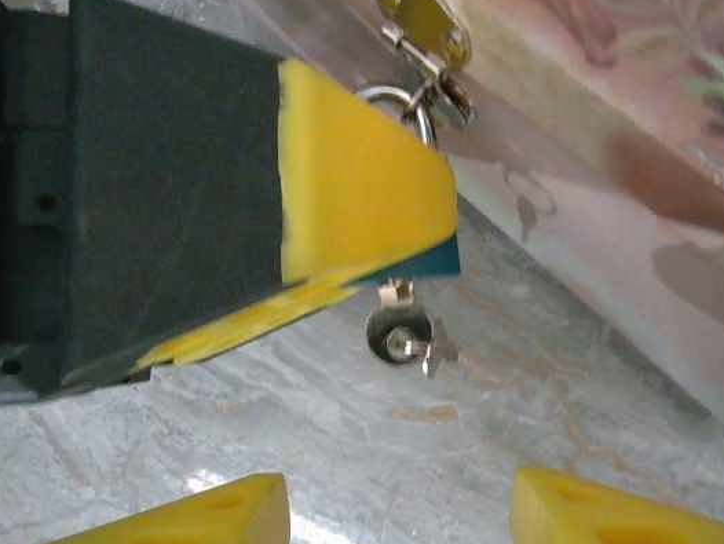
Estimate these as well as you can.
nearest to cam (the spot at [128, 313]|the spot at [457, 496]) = spot at [128, 313]
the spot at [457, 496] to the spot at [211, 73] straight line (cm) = 15.8
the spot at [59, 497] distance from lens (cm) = 23.6
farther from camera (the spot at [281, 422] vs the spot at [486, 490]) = spot at [281, 422]
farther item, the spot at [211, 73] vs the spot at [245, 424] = spot at [245, 424]
